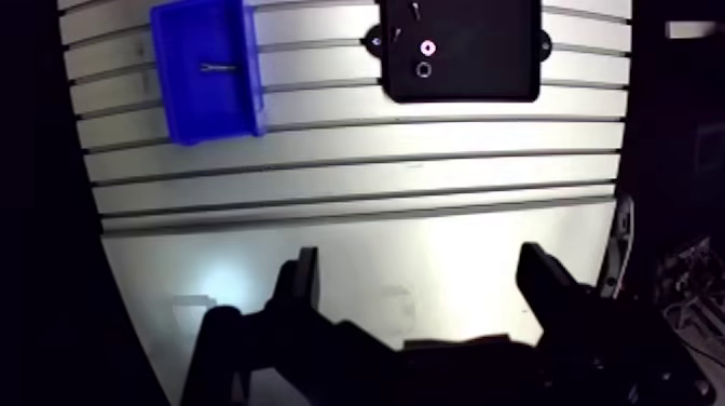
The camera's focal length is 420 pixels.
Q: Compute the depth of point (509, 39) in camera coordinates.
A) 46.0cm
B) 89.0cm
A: A
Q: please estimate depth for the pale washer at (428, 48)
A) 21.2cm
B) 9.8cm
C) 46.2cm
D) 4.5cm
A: C
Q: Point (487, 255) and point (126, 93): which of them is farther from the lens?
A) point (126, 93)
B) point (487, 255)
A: B
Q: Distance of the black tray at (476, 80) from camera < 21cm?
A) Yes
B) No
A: B
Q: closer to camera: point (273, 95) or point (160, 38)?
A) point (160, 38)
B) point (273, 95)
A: A
